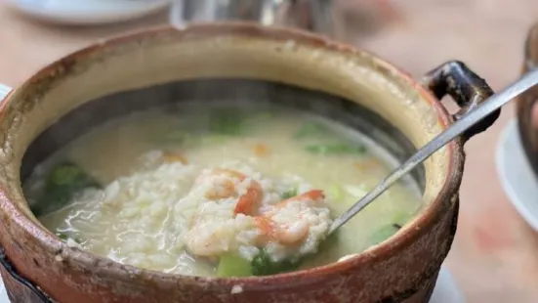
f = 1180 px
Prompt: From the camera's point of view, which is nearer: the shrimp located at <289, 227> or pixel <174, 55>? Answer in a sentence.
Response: Between the shrimp located at <289, 227> and pixel <174, 55>, the lens is nearest to the shrimp located at <289, 227>.

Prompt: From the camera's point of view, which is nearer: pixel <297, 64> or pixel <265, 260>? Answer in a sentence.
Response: Between pixel <297, 64> and pixel <265, 260>, the lens is nearest to pixel <265, 260>.

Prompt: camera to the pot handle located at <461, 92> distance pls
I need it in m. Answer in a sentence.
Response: Measured from the camera, the pot handle located at <461, 92> is 0.527 metres away.

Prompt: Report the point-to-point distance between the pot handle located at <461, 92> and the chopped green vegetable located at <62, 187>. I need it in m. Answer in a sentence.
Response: A straight line from the pot handle located at <461, 92> to the chopped green vegetable located at <62, 187> would be 0.191 metres long.

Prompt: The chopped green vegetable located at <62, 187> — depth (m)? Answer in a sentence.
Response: The distance from the camera to the chopped green vegetable located at <62, 187> is 0.558 metres.

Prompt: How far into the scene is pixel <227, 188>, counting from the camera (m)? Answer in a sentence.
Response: Pixel <227, 188> lies at roughly 0.525 metres from the camera.

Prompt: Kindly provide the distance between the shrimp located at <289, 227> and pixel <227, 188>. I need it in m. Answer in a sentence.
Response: Taking depth into account, the shrimp located at <289, 227> and pixel <227, 188> are 0.041 metres apart.

